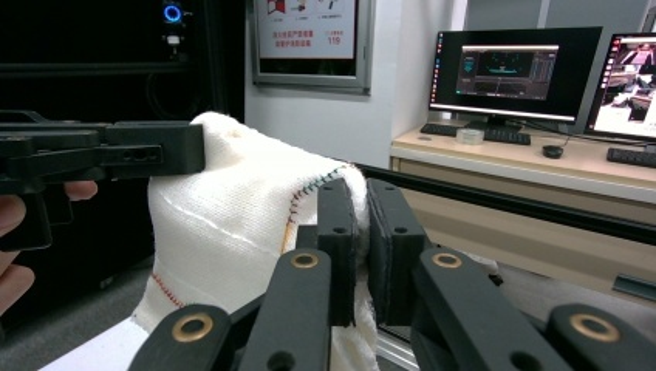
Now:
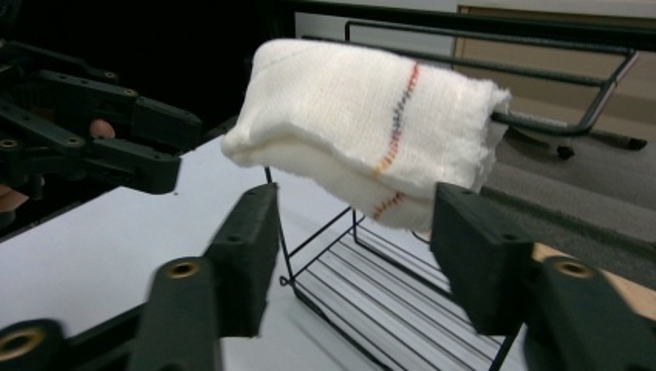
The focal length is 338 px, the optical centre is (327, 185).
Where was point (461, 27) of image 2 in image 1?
[393, 182]
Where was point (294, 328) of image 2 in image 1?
out of view
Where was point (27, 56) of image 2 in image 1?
moved
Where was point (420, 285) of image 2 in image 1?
out of view
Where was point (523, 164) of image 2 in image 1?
hidden
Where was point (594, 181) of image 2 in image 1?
[524, 311]
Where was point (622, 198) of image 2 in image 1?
hidden
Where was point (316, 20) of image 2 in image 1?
hidden
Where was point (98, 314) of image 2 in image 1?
out of view
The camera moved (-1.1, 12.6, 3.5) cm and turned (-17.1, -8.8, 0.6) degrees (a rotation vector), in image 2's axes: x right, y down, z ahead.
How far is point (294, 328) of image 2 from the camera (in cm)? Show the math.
Match in image 1: out of view, so can't triangulate
Depth by eye ≈ 34.7 cm
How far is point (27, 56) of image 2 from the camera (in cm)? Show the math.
Match in image 1: it moved, so can't triangulate
Depth by eye ≈ 19.3 cm
